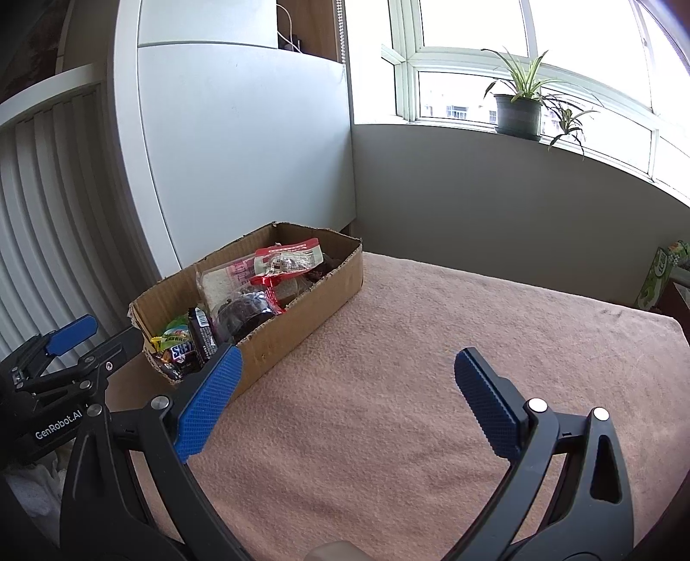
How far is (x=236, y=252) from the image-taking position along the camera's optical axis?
1.147 feet

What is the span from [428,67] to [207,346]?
154.3 cm

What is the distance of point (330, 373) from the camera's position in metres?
0.23

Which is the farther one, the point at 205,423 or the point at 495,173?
the point at 495,173

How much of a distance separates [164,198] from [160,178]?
1.16 inches

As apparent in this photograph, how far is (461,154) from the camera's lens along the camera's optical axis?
2.069 feet

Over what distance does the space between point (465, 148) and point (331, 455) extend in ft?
2.42

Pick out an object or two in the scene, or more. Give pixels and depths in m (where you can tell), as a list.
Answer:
- red-and-clear packet [287,263]
- peachy-pink towel [431,388]: 0.210 m

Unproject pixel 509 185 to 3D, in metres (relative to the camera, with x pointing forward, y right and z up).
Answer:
(0.607, 0.450, 0.239)

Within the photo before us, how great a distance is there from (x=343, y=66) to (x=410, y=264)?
636 mm

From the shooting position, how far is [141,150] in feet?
0.77

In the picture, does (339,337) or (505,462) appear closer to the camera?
(505,462)

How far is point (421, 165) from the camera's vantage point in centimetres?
69.8

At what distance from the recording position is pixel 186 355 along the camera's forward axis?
0.20 meters

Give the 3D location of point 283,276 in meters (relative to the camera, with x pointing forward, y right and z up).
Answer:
(0.237, -0.057, -0.004)

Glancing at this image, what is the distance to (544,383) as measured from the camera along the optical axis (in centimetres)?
18.7

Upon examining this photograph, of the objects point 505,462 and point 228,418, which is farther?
point 228,418

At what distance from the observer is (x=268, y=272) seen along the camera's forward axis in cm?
23.9
